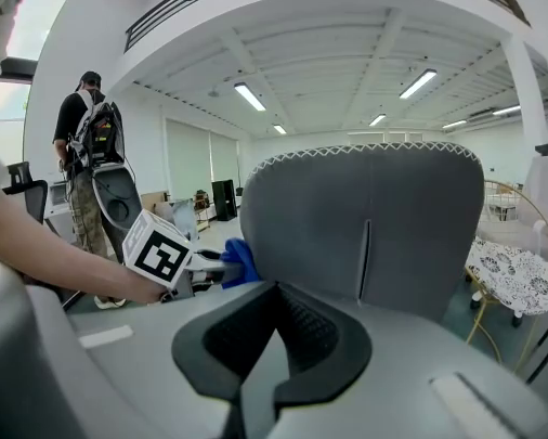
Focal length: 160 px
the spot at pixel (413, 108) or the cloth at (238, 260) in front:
cloth at (238, 260)
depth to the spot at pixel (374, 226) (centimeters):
16.7
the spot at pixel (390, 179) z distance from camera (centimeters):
14.2
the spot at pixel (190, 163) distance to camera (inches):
146.6
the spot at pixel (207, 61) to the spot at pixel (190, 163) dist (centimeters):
248.8
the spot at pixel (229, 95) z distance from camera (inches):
115.1
